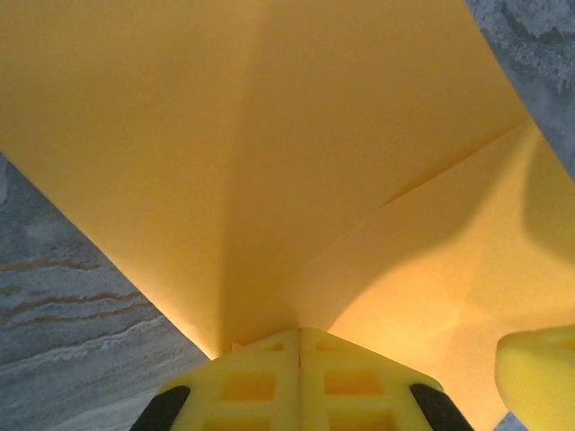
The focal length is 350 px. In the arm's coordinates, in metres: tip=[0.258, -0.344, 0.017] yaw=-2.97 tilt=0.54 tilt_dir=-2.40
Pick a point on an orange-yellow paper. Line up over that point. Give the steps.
Orange-yellow paper: at (334, 165)
Spot straight below the gripper: (295, 347)
Offset right in the picture ~ 0.009 m
Offset up in the picture ~ 0.048 m
Picture right, in the arm's axes = (cos(yaw), sin(yaw)) = (cos(-2.97), sin(-2.97)) = (-0.985, -0.171)
Picture up, in the arm's axes = (-sin(yaw), cos(yaw)) = (0.171, -0.985)
Move = offset right * picture right + offset up * picture up = 0.009 * (-0.985, -0.171) + 0.048 * (0.171, -0.985) = (-0.001, -0.049) m
New position = tip + move = (0.258, -0.344) + (-0.001, -0.049) = (0.257, -0.393) m
Length of the move = sqrt((-0.001)**2 + (-0.049)**2) = 0.049 m
Lined up before moving (within 0.02 m)? 0.049 >= 0.02, so no
